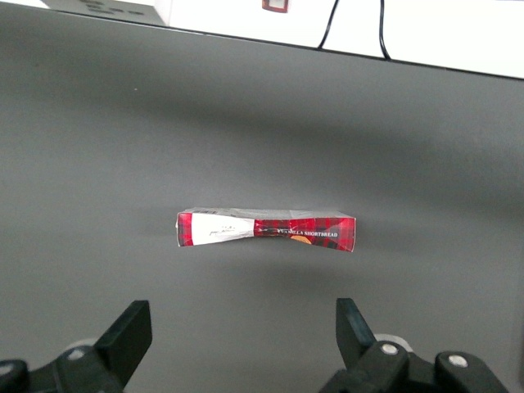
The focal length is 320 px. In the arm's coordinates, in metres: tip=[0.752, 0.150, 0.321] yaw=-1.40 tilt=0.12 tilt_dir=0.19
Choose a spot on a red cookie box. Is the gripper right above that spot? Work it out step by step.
Red cookie box: pixel (267, 231)
Going straight down, the gripper lands at: (253, 237)
Gap right in the picture ≈ 0.016 m
Gap up in the picture ≈ 0.007 m
Picture right, in the arm's axes = (cos(yaw), sin(yaw)) = (cos(-1.40), sin(-1.40)) = (0.170, -0.985)
Picture up, in the arm's axes = (-sin(yaw), cos(yaw)) = (0.985, 0.170)
Move = gap right × picture right + gap up × picture up = 0.016 × (0.170, -0.985) + 0.007 × (0.985, 0.170) = (0.010, -0.015) m
New position = tip + move = (0.752, 0.150) + (0.010, -0.015) = (0.762, 0.135) m
Length of the move = √(0.010² + (-0.015)²) = 0.018 m
Lined up (within 0.02 m)? 0.018 < 0.02, so yes
